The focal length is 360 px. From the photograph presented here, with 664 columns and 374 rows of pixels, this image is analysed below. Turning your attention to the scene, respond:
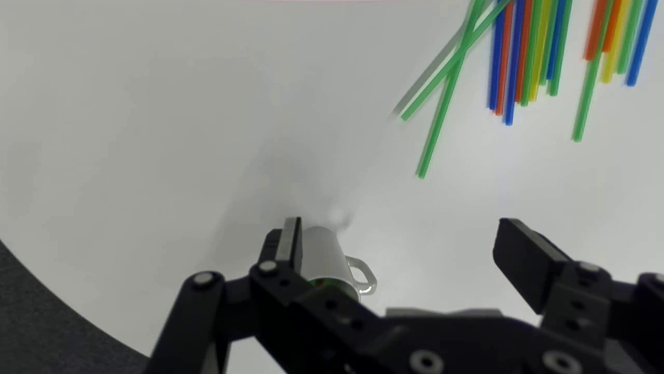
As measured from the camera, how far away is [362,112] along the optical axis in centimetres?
41.4

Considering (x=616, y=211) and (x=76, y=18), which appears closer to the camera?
(x=76, y=18)

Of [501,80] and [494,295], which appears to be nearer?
[501,80]

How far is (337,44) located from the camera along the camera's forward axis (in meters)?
0.374

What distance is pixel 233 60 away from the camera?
14.60 inches

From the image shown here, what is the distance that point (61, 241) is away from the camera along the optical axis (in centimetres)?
45.7

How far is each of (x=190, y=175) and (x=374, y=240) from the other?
26.5cm

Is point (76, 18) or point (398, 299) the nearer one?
point (76, 18)

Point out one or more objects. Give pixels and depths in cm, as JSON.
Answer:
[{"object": "mug", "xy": [324, 254], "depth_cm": 43.3}]

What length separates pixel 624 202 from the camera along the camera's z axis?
0.530 m

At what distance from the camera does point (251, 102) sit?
0.394m

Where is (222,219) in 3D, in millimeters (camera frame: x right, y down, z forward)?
(-137, 44, 467)

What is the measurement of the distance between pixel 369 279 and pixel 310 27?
1.006ft

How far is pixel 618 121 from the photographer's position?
46.0 cm

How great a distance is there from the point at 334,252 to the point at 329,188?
82 millimetres

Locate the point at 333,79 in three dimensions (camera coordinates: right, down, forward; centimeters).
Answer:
(0.8, -11.8, 39.2)

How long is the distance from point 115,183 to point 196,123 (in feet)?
0.421

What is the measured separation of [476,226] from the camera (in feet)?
1.708
